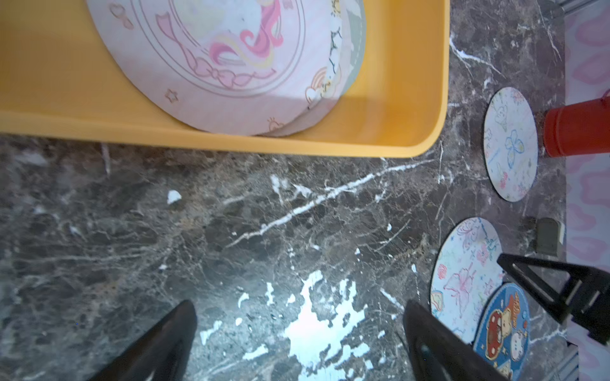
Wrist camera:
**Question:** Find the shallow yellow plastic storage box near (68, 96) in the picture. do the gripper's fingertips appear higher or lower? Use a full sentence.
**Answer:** The gripper's fingertips are lower in the picture.

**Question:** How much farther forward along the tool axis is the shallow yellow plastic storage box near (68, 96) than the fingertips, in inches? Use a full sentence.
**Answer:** Depth-wise, along the approach, the shallow yellow plastic storage box lies in front of the fingers by 3.5 in.

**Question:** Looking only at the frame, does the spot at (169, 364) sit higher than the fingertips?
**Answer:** No.

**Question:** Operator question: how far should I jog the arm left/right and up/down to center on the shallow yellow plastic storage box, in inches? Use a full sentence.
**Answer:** Lining up the fingers on the shallow yellow plastic storage box means moving them 5.9 in left and 3.0 in up.

